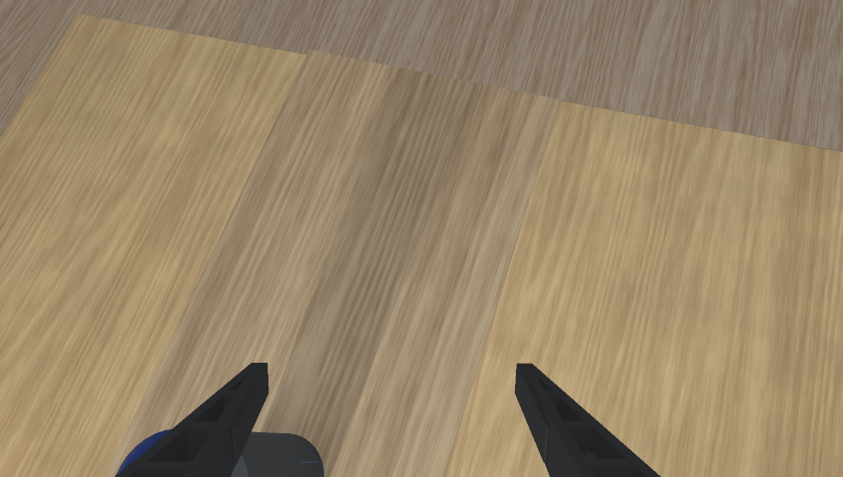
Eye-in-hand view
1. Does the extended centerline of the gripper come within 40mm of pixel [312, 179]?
No
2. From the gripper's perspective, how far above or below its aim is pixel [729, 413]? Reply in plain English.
In the wrist view, the vertical jog that puts the tool tip in line with pixel [729, 413] is 92mm down.
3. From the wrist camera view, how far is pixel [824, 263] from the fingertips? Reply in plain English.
Distance from the claw tips to pixel [824, 263] is estimated at 315mm.
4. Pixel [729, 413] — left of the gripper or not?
No
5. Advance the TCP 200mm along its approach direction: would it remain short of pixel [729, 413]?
No
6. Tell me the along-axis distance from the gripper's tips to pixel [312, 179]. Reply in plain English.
Along the gripper's pointing direction, pixel [312, 179] lies ahead of the fingertips by 264mm.
